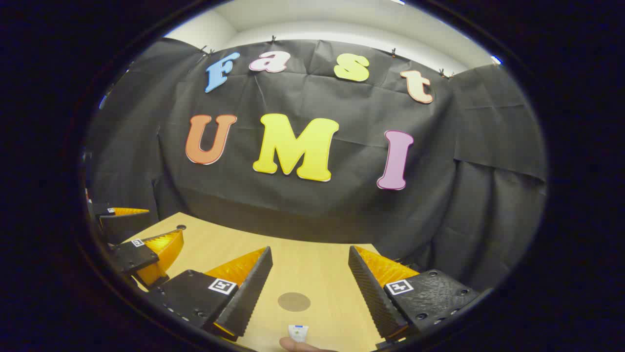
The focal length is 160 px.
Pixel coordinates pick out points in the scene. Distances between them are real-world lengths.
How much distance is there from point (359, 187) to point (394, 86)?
0.679 m

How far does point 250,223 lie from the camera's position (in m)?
0.694

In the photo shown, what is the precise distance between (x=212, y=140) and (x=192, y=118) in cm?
24.3

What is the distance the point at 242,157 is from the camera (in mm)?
660

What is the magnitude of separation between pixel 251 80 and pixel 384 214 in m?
1.039

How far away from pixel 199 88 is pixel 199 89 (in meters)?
0.013

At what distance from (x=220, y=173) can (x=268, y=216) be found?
330 millimetres

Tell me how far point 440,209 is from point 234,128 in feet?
3.907

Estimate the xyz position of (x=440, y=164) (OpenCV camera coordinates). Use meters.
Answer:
(0.693, -0.099, 0.646)

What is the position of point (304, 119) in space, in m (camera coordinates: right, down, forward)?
(-0.043, -0.309, 0.652)

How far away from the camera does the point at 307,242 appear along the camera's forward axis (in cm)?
71.1

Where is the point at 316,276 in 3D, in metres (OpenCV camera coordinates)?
(0.008, 0.393, 0.465)

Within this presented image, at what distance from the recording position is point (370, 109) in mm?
651

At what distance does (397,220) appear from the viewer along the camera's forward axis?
0.704m

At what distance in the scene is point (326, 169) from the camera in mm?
669

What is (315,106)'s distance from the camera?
64.8 cm

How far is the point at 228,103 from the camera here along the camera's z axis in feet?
2.048

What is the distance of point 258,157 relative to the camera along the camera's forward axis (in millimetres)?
670
